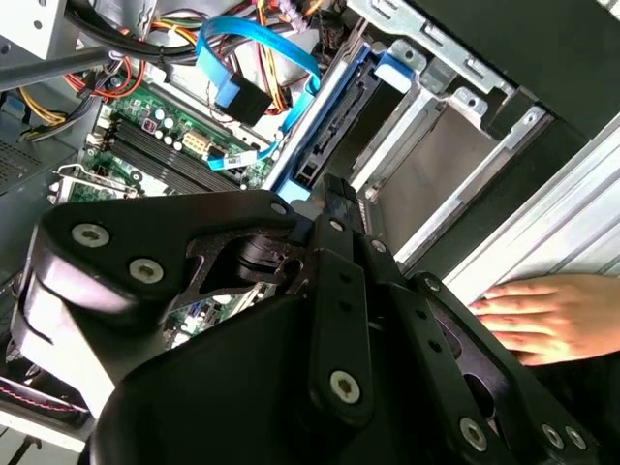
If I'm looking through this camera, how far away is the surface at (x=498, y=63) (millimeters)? Around 151 millimeters
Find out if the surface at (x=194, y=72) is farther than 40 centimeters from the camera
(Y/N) N
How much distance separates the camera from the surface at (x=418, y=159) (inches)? Around 12.3 inches
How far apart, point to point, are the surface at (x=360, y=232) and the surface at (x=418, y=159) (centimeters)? Around 19.7 centimeters
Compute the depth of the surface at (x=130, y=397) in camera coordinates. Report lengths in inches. Around 2.2 inches
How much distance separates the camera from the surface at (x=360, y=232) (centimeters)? Around 13.9 centimeters
